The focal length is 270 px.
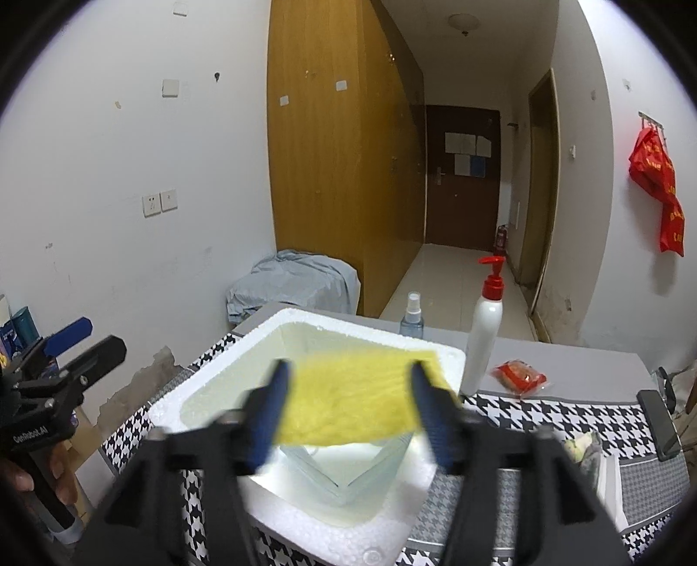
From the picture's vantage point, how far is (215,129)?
99.6cm

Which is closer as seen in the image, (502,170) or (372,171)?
(372,171)

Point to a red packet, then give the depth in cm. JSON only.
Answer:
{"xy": [520, 376], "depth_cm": 33.3}

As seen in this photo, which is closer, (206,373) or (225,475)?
(225,475)

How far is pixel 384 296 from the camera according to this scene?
79.79 inches

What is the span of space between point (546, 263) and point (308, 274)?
174.4cm

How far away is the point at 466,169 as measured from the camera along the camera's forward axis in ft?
10.070

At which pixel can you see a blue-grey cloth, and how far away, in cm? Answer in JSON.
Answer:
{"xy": [296, 278], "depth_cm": 134.7}

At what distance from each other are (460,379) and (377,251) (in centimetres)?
157.4

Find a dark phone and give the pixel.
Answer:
[658,424]

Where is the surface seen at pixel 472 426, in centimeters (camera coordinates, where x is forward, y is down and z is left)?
(7.0, 4.1, -3.8)

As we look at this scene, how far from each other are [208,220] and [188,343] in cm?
60.1

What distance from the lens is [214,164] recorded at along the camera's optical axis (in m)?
1.061

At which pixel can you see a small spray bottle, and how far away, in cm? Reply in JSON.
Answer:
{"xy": [411, 318], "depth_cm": 37.2}

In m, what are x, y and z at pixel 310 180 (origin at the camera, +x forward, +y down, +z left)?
(1.377, -0.641, 0.215)

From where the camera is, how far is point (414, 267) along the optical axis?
2889 mm

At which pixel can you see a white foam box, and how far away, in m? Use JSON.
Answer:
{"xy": [408, 490], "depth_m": 0.101}

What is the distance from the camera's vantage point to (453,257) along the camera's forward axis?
320.6 cm

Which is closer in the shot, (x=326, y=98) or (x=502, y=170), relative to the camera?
(x=326, y=98)

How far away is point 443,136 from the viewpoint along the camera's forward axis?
2994 millimetres

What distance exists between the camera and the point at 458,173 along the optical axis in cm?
314.6

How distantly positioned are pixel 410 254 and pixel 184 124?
249.6cm
